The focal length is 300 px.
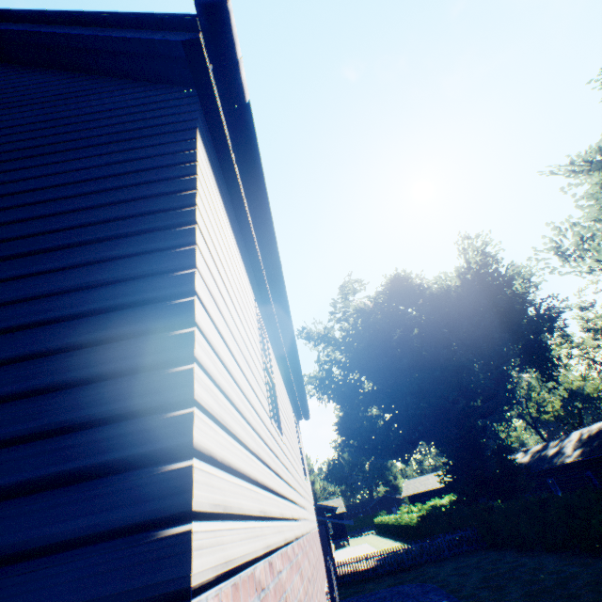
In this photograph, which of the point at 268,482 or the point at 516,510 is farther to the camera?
the point at 516,510

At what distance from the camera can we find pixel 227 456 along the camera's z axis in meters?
1.31

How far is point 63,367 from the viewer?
1184 millimetres

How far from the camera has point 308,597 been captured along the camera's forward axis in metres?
3.05

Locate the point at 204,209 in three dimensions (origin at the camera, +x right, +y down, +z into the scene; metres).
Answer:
(-0.62, -0.59, 1.94)

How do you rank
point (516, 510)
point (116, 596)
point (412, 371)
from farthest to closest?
point (412, 371) → point (516, 510) → point (116, 596)

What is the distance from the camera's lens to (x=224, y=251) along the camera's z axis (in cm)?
237

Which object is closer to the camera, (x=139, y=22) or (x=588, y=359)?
(x=139, y=22)

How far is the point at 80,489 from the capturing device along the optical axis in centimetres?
93

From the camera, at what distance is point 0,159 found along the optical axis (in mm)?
2291

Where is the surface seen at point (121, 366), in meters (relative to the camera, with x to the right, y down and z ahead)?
(-0.69, 0.25, 1.17)

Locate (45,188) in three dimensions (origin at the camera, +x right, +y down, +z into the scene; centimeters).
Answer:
(-169, -74, 199)

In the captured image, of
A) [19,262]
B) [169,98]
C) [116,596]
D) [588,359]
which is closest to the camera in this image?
[116,596]

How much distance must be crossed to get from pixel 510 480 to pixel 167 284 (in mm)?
36180

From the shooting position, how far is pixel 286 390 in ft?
23.0

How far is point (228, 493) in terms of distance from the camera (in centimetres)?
122

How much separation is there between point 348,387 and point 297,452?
32339 millimetres

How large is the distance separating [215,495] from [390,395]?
3643cm

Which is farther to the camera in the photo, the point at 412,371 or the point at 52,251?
the point at 412,371

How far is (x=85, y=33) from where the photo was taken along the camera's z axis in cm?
275

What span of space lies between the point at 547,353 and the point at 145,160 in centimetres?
4344

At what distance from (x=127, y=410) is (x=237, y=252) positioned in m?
2.32

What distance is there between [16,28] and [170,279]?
3.97m
